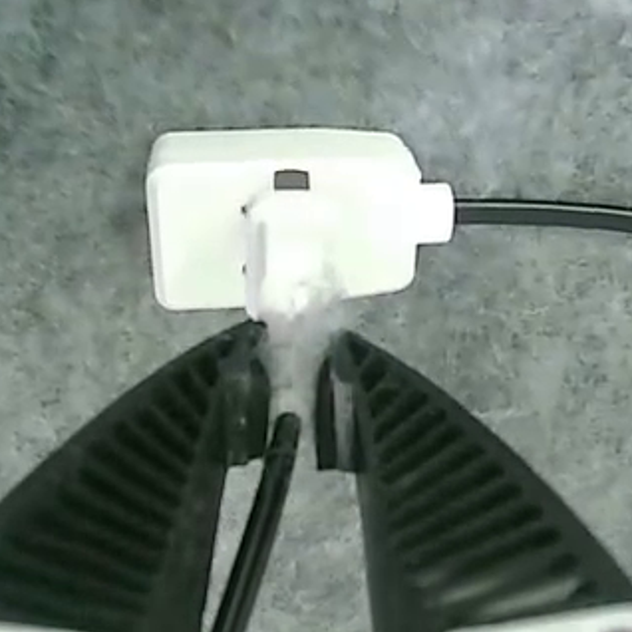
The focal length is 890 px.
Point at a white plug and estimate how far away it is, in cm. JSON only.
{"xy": [271, 219], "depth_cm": 14.4}
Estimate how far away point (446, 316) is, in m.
0.194
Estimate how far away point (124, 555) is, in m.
0.089
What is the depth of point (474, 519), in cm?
9.6
